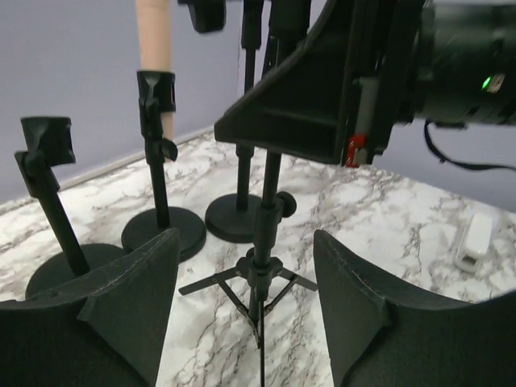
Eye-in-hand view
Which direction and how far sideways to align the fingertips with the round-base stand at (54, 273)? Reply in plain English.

Roughly 223 millimeters left.

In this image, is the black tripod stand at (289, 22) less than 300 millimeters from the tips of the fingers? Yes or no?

yes

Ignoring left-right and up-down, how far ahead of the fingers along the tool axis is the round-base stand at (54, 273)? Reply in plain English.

78 millimeters from the fingertips.

